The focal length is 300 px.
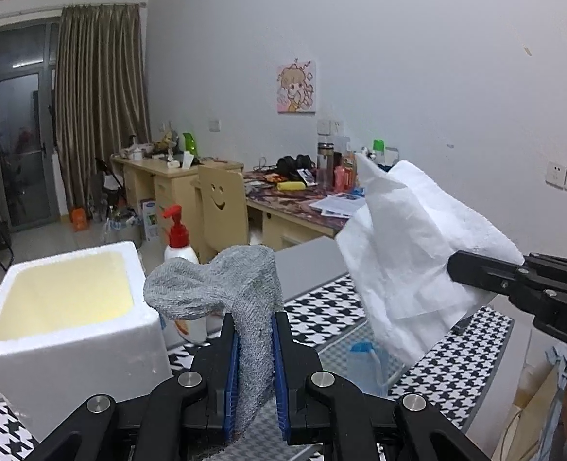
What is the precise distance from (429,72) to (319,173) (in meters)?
0.719

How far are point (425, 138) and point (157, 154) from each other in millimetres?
2413

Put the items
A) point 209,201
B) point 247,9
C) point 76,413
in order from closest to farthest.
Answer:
point 76,413
point 209,201
point 247,9

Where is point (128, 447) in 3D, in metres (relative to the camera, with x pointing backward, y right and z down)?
(-0.058, -0.041, 0.060)

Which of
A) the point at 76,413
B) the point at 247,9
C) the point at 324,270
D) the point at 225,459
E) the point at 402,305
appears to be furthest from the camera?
the point at 247,9

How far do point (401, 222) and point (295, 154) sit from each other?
162.4cm

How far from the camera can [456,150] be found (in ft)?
3.501

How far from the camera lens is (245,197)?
1176mm

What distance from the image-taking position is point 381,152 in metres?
1.306

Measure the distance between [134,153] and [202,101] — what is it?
79.4 cm

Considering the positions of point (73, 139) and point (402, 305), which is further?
point (73, 139)

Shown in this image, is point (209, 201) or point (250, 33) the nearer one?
point (209, 201)

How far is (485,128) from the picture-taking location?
3.109ft

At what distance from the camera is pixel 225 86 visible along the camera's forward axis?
207.9cm

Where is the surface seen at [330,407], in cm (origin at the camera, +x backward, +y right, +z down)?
(-7.1, 1.4, 4.8)

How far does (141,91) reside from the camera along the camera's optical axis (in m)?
3.200

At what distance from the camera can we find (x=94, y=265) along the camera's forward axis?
30.9 cm

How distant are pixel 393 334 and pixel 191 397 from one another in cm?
15.4

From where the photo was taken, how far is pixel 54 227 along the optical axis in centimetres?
283.5

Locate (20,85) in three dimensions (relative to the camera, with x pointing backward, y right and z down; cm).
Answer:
(-219.9, -304.9, -181.0)

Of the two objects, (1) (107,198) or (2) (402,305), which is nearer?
(2) (402,305)

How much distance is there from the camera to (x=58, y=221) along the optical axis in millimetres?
3004

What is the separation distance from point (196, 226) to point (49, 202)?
250.1 centimetres
